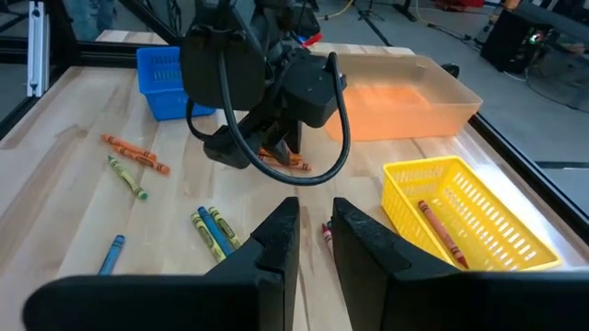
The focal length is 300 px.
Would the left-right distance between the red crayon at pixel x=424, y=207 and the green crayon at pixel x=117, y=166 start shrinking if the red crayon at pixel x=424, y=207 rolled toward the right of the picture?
no
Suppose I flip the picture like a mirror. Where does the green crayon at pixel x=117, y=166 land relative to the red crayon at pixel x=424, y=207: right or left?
right
